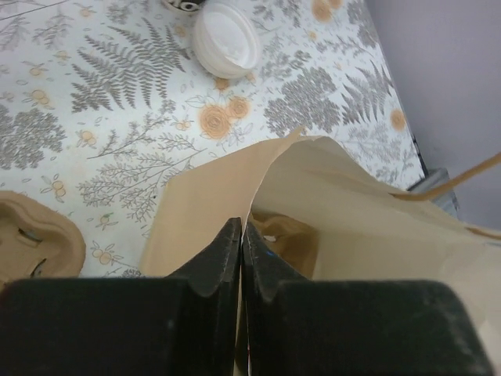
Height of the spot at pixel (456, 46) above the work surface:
9.5 cm
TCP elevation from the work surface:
23.5 cm
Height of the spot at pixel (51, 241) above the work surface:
3.8 cm
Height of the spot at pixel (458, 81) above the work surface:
8.1 cm
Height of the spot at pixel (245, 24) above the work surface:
2.6 cm
